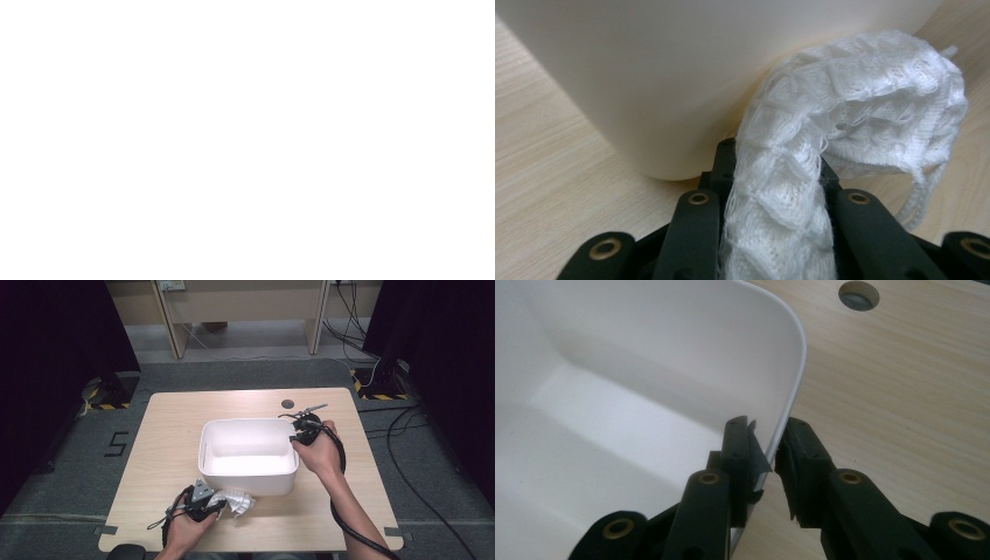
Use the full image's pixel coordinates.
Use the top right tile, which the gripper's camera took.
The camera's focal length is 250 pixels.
Q: How much distance lies between point x=810, y=204 and the cloth at x=845, y=116, point to point?
1) 6.2 centimetres
2) 3.5 centimetres
3) 10.9 centimetres
4) 2.0 centimetres
A: 2
Q: Along the viewing direction, how far away is the cloth at x=845, y=116?
1) 4.3 centimetres
2) 8.5 centimetres
3) 34.0 centimetres
4) 17.0 centimetres
A: 2
Q: what is the distance from camera to point x=964, y=132 minus the distance to point x=797, y=268
1) 10.5 centimetres
2) 23.1 centimetres
A: 1
Q: How far would I have to move to get from point x=626, y=171 to point x=874, y=181 in a straight line?
1) 9.2 centimetres
2) 13.8 centimetres
A: 2
Q: Please compute the straight-line distance between point x=964, y=132 and point x=797, y=268.
1) 30.0 centimetres
2) 17.5 centimetres
A: 2
